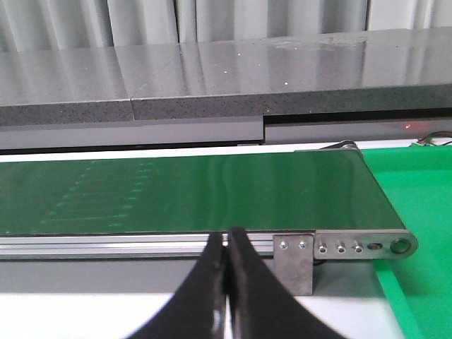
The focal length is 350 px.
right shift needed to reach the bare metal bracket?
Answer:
yes
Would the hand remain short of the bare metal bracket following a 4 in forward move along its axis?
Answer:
yes
